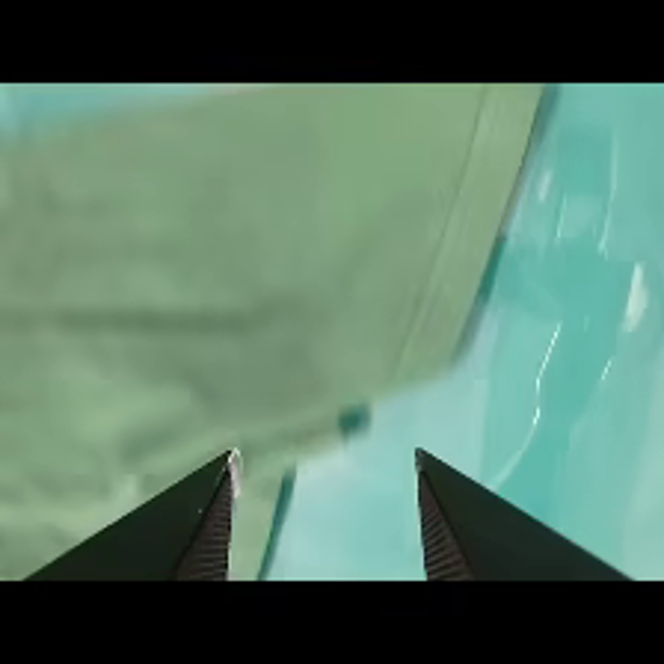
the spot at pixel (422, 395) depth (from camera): 13in
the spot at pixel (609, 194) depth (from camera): 11in
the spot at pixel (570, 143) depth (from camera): 11in
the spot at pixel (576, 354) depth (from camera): 12in
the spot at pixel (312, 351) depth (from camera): 13in
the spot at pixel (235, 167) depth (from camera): 12in
